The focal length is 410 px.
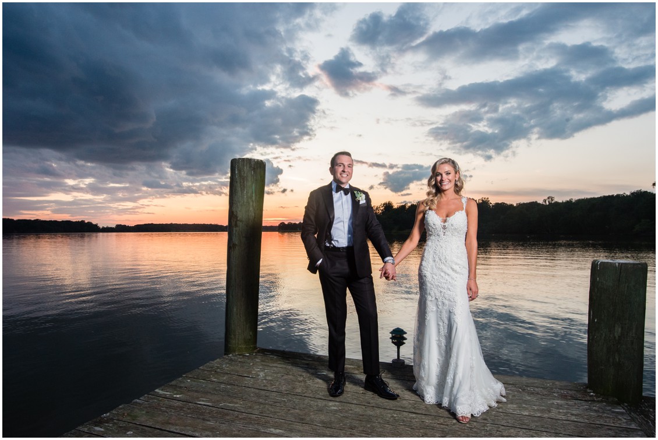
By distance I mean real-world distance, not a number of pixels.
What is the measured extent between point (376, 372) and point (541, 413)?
4.82 ft

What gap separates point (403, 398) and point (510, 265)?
28.4m

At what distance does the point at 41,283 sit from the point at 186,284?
294 inches

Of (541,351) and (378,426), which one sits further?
(541,351)

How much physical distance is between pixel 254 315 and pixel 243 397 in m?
1.54

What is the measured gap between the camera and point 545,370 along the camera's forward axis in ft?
31.5

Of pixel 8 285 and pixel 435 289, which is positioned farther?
pixel 8 285

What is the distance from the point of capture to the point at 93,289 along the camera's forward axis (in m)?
19.7

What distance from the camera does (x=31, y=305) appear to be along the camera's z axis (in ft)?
54.0

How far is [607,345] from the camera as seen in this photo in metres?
3.97

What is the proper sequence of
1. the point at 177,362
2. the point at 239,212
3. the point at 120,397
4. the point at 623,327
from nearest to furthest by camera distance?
the point at 623,327 → the point at 239,212 → the point at 120,397 → the point at 177,362

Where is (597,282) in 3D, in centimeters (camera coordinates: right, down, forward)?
(260, 61, 400)

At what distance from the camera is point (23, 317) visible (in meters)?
14.5

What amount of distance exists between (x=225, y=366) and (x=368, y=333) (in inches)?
69.4

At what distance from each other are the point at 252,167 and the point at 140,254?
4133cm

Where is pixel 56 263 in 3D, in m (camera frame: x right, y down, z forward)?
(-20.52, 3.28, 31.02)

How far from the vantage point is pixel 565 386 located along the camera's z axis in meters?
4.15

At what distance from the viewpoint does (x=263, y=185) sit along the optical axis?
17.7 feet

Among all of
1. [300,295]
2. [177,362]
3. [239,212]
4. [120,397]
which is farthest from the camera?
[300,295]

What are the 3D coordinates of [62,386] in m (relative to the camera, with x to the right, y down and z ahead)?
(-5.97, 3.71, 9.22)

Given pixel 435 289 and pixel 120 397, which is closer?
pixel 435 289

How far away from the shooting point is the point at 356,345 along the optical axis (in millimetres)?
11125

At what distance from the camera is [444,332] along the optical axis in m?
3.85
